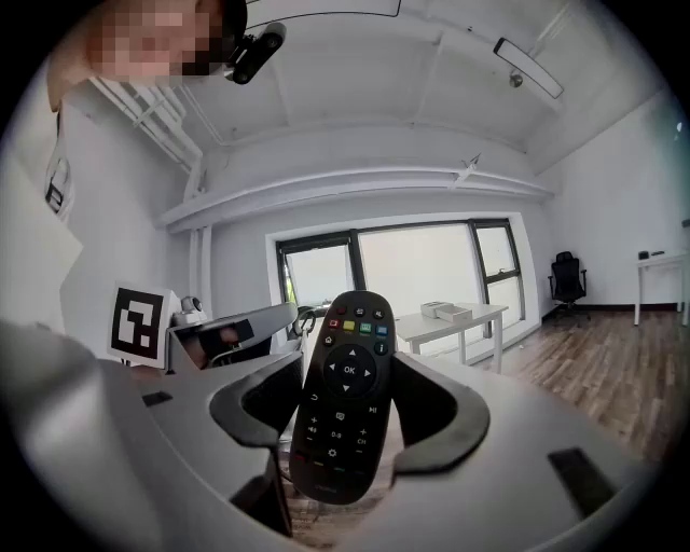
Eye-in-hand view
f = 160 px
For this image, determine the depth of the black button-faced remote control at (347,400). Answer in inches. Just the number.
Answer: 3.4
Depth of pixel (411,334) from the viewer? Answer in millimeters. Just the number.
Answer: 944
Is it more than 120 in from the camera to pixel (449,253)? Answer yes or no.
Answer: no
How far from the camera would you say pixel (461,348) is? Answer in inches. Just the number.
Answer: 55.6
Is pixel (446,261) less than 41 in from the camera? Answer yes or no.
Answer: no
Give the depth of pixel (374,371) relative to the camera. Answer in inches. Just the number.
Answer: 3.7
